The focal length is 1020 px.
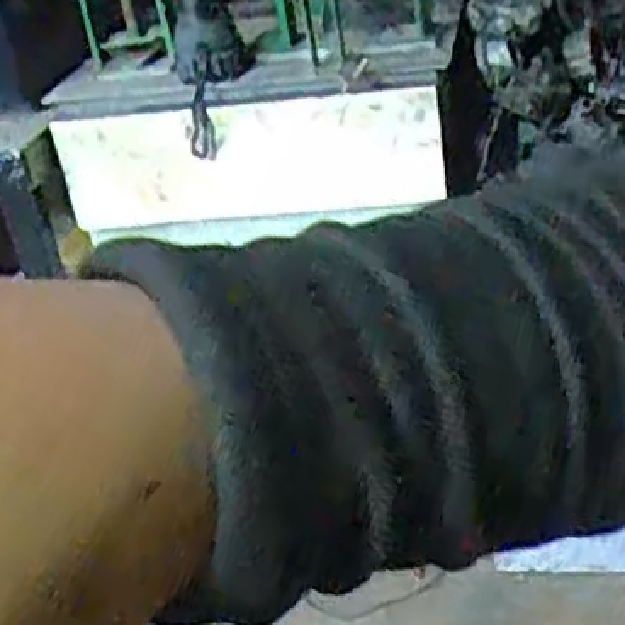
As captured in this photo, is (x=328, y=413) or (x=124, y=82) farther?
(x=124, y=82)

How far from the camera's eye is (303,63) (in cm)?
130.5

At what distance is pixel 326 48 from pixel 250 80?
10.5 centimetres

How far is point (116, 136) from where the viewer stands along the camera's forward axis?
1339mm

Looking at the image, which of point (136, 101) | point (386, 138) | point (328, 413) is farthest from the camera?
point (136, 101)

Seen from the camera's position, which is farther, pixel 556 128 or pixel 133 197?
pixel 133 197

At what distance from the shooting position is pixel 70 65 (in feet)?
4.608

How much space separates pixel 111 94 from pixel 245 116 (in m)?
0.225

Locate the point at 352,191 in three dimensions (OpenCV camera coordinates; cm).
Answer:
(5.2, -15.9, 132.9)

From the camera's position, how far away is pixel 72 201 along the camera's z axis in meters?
1.424

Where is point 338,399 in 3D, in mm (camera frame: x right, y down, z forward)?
(4, 12, 141)

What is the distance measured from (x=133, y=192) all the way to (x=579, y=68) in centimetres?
61.1

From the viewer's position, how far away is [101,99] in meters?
1.397

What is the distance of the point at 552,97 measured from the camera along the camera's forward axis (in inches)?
49.34

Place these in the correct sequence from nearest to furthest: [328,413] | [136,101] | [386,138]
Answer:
[328,413]
[386,138]
[136,101]

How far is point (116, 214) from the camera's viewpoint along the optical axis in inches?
55.08

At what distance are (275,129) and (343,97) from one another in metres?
0.101

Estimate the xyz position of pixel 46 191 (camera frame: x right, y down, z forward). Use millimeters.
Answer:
(-351, -161, 1371)

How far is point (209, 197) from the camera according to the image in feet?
4.450

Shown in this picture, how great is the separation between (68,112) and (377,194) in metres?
0.445

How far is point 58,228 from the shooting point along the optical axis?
1.412 m

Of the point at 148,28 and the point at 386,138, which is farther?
the point at 148,28

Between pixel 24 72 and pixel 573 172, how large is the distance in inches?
29.17
